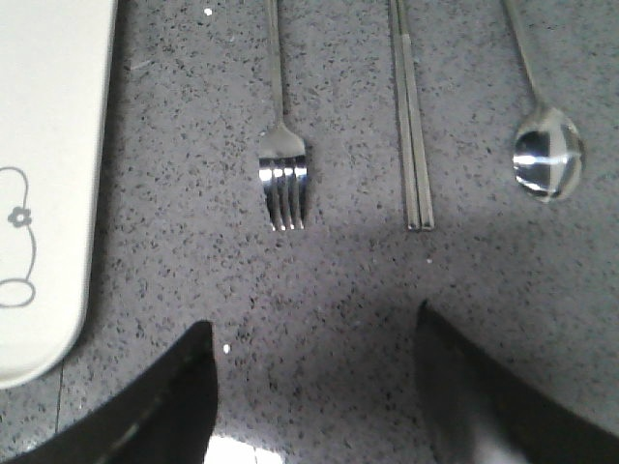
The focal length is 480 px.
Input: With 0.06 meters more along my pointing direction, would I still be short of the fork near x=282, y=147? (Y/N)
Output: Y.
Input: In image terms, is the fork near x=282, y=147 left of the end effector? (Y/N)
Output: Y.
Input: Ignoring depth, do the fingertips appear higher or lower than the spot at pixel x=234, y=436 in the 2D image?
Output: Higher.
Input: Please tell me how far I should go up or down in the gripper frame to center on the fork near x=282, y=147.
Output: Up by 0.021 meters.
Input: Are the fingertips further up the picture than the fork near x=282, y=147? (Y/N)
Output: N.
